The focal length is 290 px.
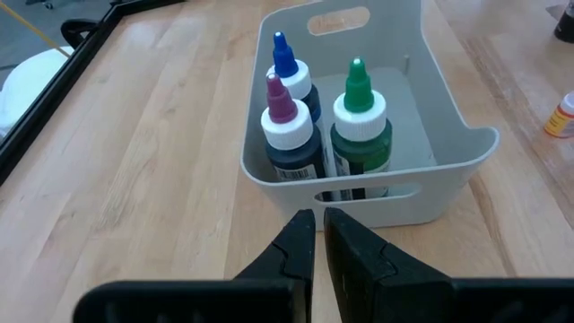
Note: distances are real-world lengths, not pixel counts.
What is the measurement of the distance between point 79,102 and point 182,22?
8.62 inches

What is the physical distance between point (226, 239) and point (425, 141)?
191mm

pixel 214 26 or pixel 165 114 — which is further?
pixel 214 26

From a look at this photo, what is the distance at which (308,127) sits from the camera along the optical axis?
166mm

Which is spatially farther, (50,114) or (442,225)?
(50,114)

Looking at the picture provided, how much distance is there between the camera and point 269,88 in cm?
15.2

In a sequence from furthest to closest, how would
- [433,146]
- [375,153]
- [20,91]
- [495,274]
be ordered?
[20,91] → [433,146] → [495,274] → [375,153]

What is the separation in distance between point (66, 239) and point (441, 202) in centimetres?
33.0

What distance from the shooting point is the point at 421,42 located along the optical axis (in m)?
0.245

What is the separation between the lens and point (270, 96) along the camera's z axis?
0.505ft

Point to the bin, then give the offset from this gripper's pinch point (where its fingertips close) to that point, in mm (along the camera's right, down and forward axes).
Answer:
(448,170), offset (71, -16, 38)

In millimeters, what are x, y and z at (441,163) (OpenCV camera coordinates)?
(120, -1, 228)

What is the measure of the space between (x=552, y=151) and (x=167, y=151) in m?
0.356

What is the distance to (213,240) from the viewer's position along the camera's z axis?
244 millimetres

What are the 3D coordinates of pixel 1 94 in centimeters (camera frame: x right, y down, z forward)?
(-100.1, -24.6, 100.0)

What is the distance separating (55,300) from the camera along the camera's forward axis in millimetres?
243

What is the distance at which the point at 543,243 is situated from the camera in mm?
191

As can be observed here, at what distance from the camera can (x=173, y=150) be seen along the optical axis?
0.320 metres
